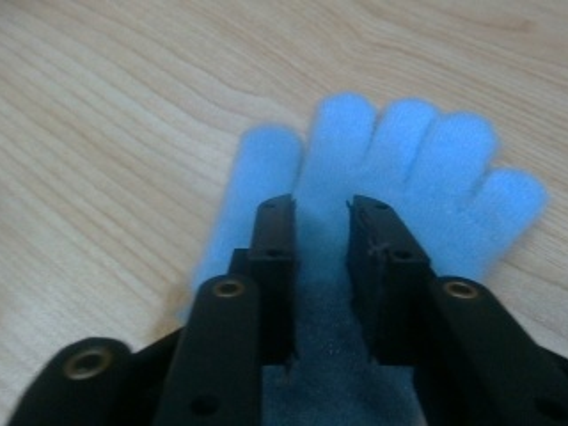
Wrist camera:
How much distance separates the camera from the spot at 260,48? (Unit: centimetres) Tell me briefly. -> From where the picture was taken, the spot at 260,48 is about 15 cm away.
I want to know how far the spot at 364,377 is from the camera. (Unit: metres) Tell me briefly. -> Relative to the camera, the spot at 364,377 sits at a depth of 0.08 m.
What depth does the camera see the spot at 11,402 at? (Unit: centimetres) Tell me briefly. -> The spot at 11,402 lies at roughly 10 cm from the camera.
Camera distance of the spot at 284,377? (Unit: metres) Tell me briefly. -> The depth of the spot at 284,377 is 0.08 m.
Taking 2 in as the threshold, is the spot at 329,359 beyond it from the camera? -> yes
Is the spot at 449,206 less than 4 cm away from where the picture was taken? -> no
